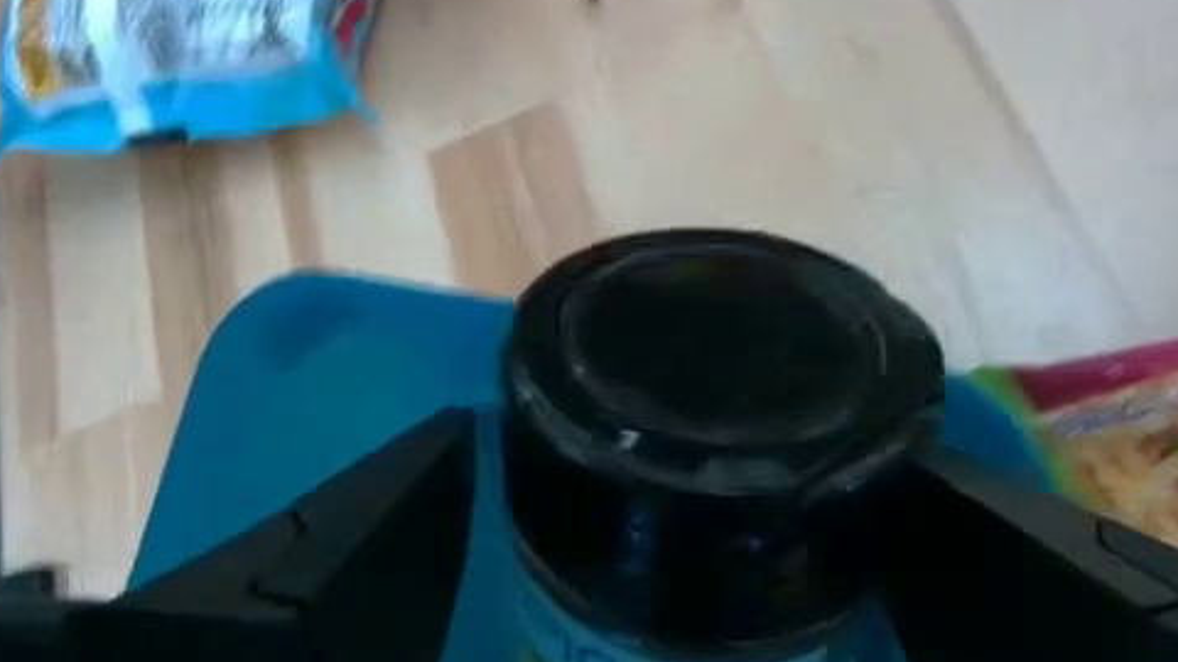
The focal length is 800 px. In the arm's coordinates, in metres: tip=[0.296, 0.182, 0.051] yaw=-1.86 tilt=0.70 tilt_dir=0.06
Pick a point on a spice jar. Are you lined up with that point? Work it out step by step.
Spice jar: at (720, 442)
Where the gripper would land, going straight down: (669, 445)
Error right in the image ≈ 0.011 m
Error up in the image ≈ -0.004 m
Image right, in the arm's axes = (cos(yaw), sin(yaw)) = (cos(-1.86), sin(-1.86)) = (-0.285, -0.958)
Image up, in the arm's axes = (-sin(yaw), cos(yaw)) = (0.958, -0.285)
Move = error right * image right + error up * image up = 0.011 * (-0.285, -0.958) + (-0.004) * (0.958, -0.285) = (-0.007, -0.009) m
New position = tip + move = (0.296, 0.182) + (-0.007, -0.009) = (0.289, 0.173) m
Length of the move = sqrt((-0.007)^2 + (-0.009)^2) = 0.011 m
Lined up (within 0.02 m)? 0.011 < 0.02, so yes
